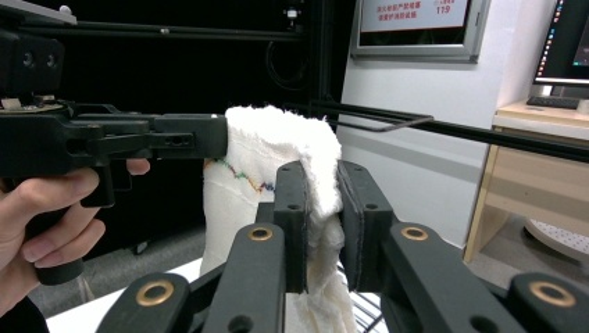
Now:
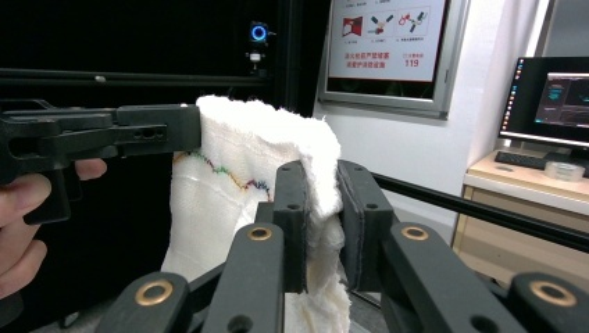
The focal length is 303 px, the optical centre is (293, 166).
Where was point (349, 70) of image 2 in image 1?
[381, 23]
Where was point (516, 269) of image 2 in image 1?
[543, 205]
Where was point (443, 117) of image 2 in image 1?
[474, 60]
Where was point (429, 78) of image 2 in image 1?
[460, 23]
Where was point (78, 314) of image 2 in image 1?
[146, 244]
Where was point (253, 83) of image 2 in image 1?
[291, 39]
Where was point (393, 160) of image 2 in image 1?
[424, 107]
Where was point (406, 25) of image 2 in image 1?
out of view
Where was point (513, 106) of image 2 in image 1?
[550, 50]
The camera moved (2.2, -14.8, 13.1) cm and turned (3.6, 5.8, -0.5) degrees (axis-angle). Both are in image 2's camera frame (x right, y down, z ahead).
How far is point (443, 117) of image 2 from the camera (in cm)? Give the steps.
In image 1: (474, 60)
Lens distortion: small
Without the rotation = (474, 60) rotated by (-3.6, -5.8, 0.5) degrees = (432, 87)
Shift in y = 87 - 117 = -30 px
Pixels from centre = 87 - 166 = -79 px
Depth = (focal length × move down - pixels from centre × move ahead) / shift = (303 × (-14.8) - (-79) × 13.1) / (-30) = (-4484.4 - (-1034.9)) / (-30) = -3449.5 / (-30) = 115.0 cm
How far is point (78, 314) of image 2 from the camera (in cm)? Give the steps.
In image 1: (146, 244)
Lens distortion: small
Without the rotation = (146, 244) rotated by (-3.6, -5.8, 0.5) degrees = (102, 268)
Shift in y = 268 - 314 = -46 px
Pixels from centre = 268 - 166 = 102 px
Depth = (focal length × move down - pixels from centre × move ahead) / shift = (303 × (-14.8) - 102 × 13.1) / (-46) = (-4484.4 - 1336.2) / (-46) = -5820.6 / (-46) = 126.5 cm
